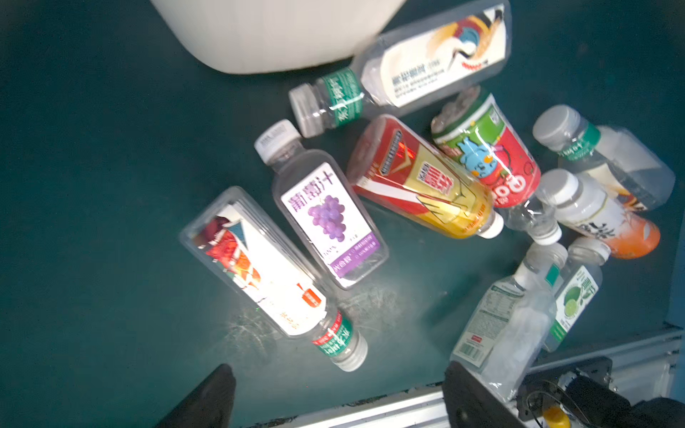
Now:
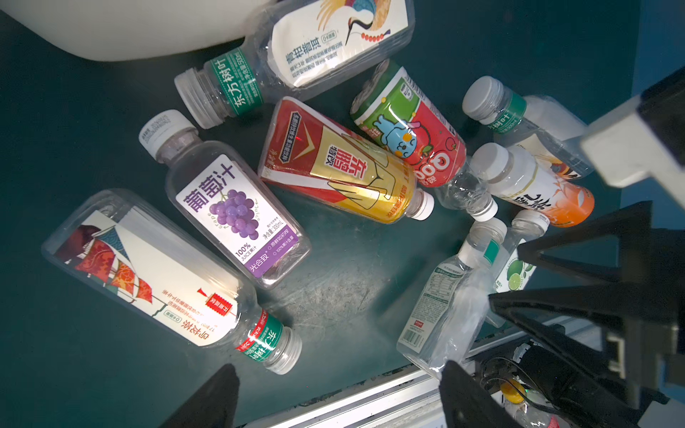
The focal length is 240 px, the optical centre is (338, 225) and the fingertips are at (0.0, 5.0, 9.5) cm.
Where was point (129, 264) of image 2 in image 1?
[247, 254]
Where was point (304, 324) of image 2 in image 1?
[364, 326]
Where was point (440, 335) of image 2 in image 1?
[500, 352]
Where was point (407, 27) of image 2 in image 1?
[503, 58]
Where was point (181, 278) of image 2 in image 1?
[285, 271]
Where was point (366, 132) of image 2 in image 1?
[445, 151]
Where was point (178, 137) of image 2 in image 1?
[289, 144]
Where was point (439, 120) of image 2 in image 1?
[520, 145]
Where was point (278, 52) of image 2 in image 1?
[386, 75]
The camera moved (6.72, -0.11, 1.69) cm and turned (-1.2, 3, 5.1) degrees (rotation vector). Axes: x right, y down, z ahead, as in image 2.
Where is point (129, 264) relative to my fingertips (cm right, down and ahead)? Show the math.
In image 1: (247, 254)
Lens distortion: small
Corrected for the turn = (247, 254) rotated by (1.2, -3, -5.1) degrees = (235, 258)
Parallax in x = 235 - 129 = 106 px
Pixels from centre = 235 - 338 = -103 px
Depth = (focal length * move right - pixels from centre * move ahead) / parallax = (240 * 6.72 - (-103) * 1.69) / 106 = (1612.8 - (-174.07)) / 106 = 1786.87 / 106 = 16.9 cm
Right of the camera ≈ -14.8 cm
Down from the camera ≈ 2.5 cm
From the fingertips = (right, down, depth) - fingertips = (-14.8, 2.5, 16.9) - (0.0, 5.0, 9.5) = (-14.8, -2.5, 7.4) cm
Would closing now pinch that exact spot? no
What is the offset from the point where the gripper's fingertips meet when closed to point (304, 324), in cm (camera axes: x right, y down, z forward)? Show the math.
In image 1: (364, 326)
Lens distortion: small
Corrected for the turn = (364, 326) rotated by (1.2, -3, -5.1) degrees = (360, 318)
Parallax in x = 360 - 304 = 56 px
Pixels from centre = 360 - 338 = 22 px
Depth = (focal length * move right - pixels from centre * move ahead) / parallax = (240 * 6.72 - 22 * 1.69) / 56 = (1612.8 - 37.18) / 56 = 1575.62 / 56 = 28.1 cm
Right of the camera ≈ -4.0 cm
Down from the camera ≈ 10.8 cm
From the fingertips = (right, down, depth) - fingertips = (-4.0, 10.8, 28.1) - (0.0, 5.0, 9.5) = (-4.0, 5.8, 18.6) cm
Would closing now pinch that exact spot? no
